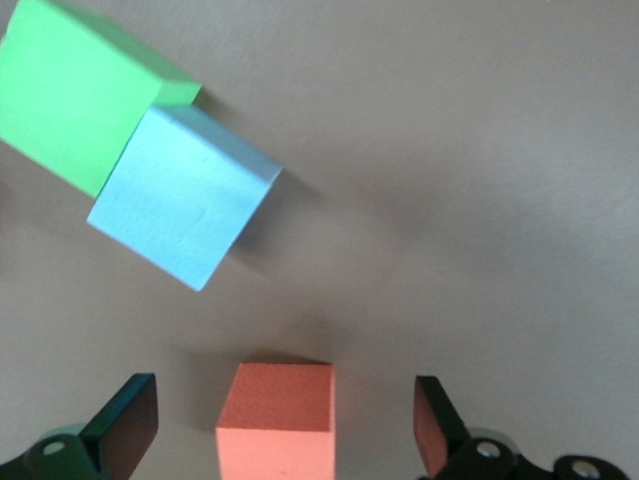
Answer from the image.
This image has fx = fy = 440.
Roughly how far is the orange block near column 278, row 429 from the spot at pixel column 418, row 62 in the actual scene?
~202 mm
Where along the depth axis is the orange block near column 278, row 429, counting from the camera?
~225 mm
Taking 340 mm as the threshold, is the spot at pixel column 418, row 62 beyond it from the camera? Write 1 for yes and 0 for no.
0
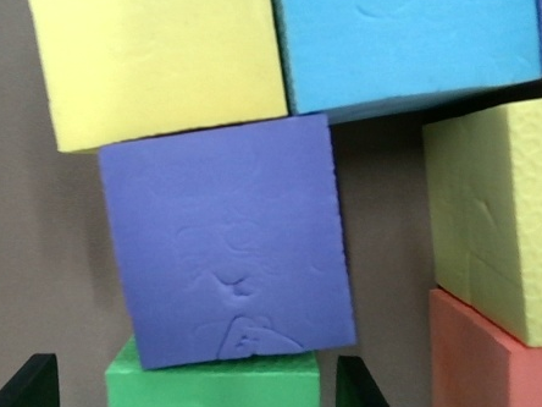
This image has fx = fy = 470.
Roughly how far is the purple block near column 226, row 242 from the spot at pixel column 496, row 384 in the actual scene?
~84 mm
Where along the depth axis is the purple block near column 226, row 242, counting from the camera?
~122 mm
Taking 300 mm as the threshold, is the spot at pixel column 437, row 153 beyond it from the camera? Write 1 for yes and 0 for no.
0
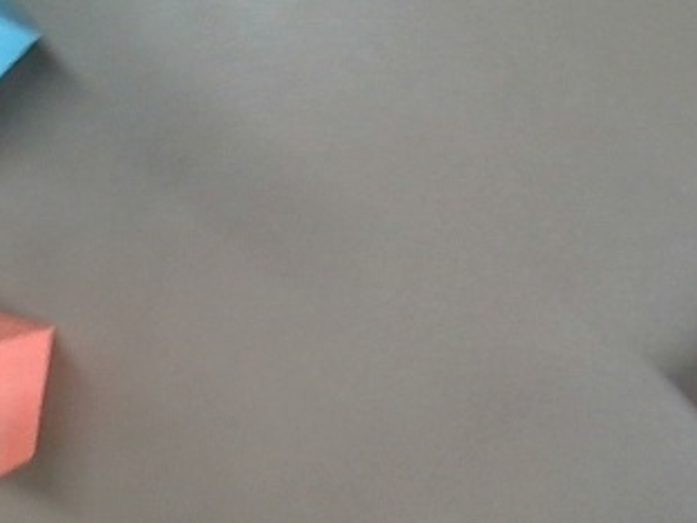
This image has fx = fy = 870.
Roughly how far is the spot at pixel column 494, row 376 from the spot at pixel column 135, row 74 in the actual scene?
~200 mm
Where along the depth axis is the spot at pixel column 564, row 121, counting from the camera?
~352 mm
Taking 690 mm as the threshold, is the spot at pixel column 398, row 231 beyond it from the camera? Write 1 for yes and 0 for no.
0
